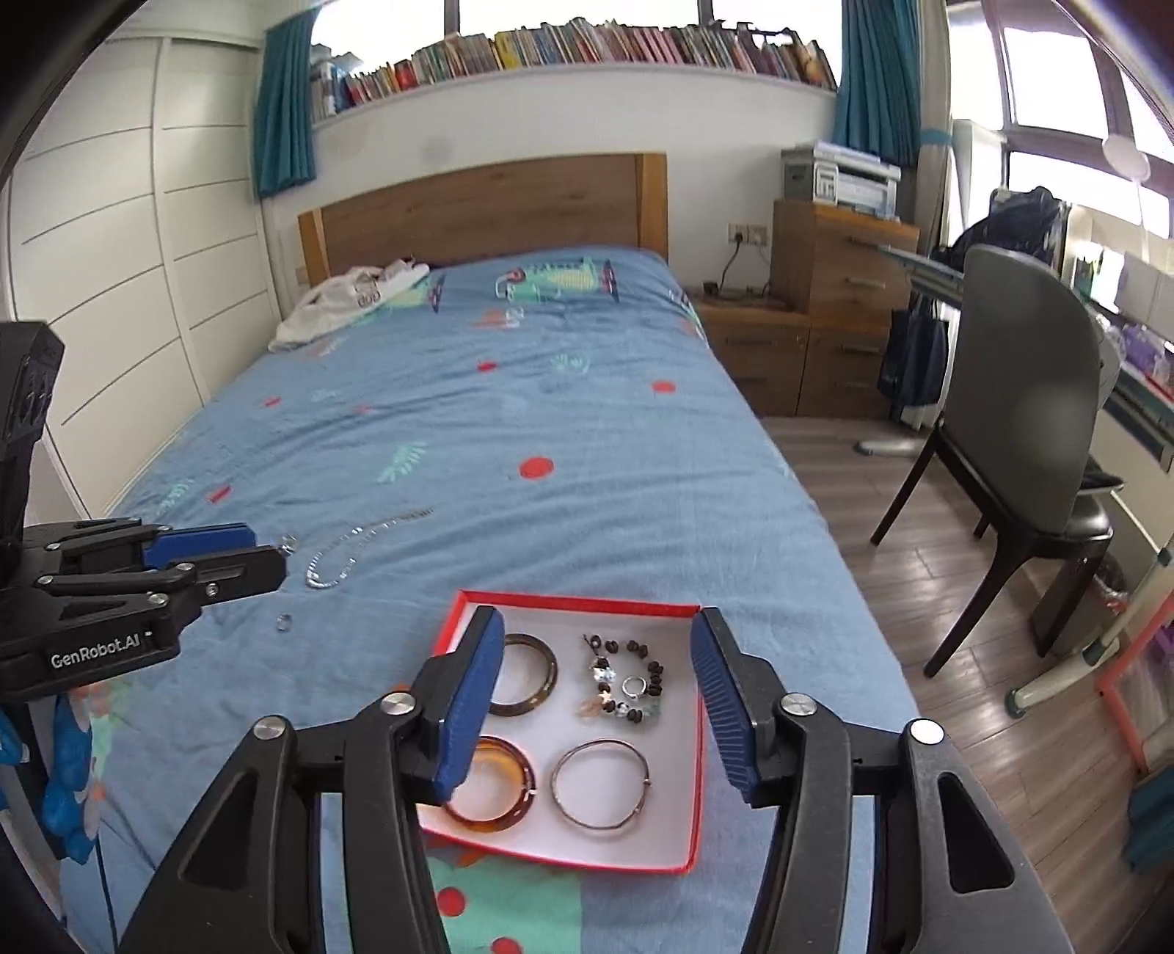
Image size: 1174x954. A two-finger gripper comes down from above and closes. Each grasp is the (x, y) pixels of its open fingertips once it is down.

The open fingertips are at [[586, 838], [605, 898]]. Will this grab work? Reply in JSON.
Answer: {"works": true}

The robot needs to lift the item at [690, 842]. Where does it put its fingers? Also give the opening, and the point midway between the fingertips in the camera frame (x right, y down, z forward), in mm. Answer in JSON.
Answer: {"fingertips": [[586, 845], [609, 892]], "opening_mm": 37, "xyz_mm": [0, 233, 217]}

